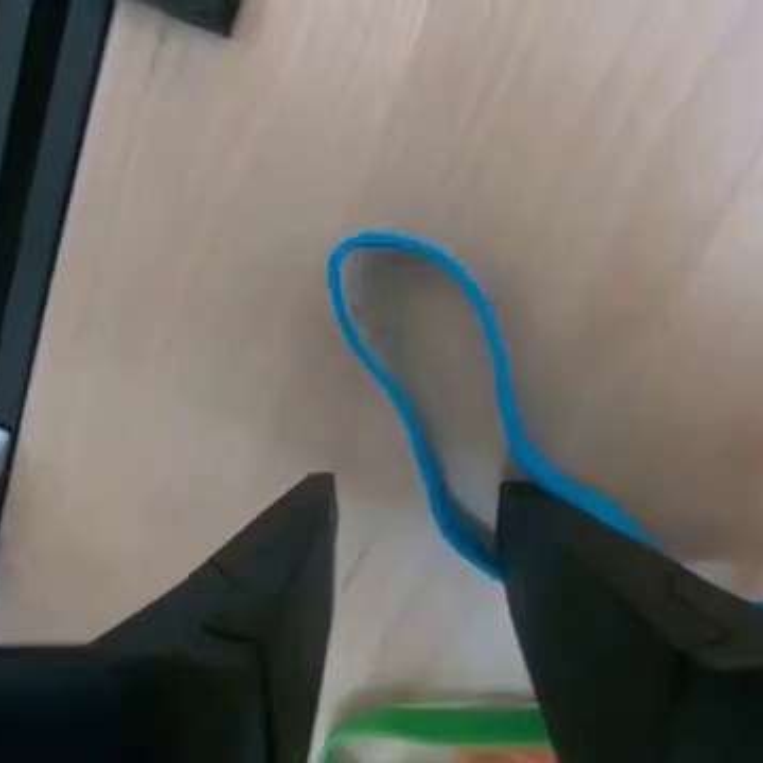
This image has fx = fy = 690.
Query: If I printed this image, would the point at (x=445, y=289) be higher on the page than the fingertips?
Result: Yes
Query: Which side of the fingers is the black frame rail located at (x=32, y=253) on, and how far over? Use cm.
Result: Left by 6.5 cm
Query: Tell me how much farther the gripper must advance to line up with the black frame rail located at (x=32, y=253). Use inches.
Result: 0.6 in
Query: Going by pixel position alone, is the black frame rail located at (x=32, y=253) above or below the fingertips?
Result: Above
